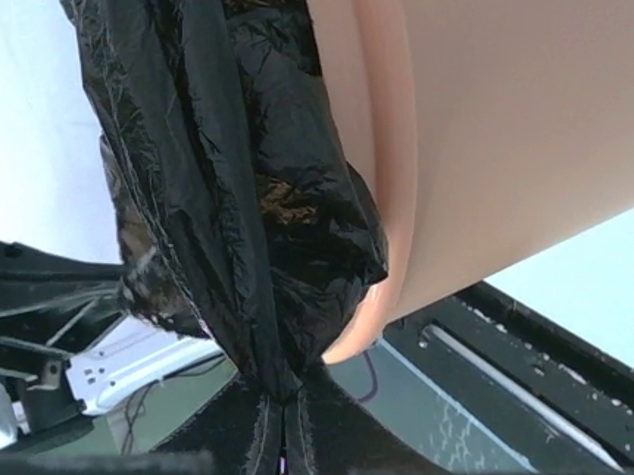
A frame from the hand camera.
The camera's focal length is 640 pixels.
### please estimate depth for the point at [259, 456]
approximately 0.074 m

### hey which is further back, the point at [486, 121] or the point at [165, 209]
the point at [486, 121]

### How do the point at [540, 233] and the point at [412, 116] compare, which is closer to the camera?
the point at [412, 116]

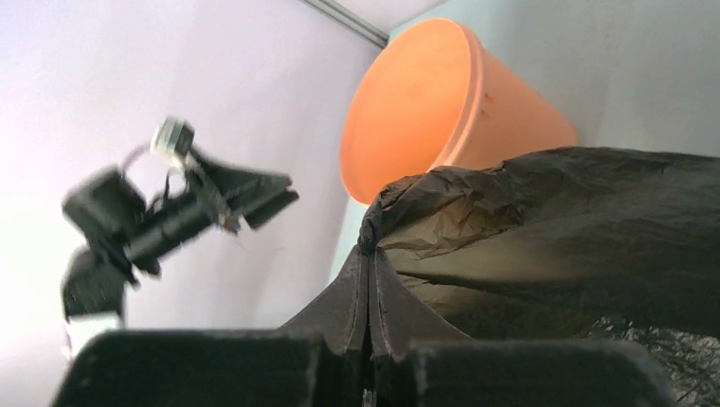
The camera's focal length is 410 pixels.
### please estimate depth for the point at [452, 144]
approximately 0.392 m

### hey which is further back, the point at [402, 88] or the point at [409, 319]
the point at [402, 88]

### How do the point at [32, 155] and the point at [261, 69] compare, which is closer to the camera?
the point at [32, 155]

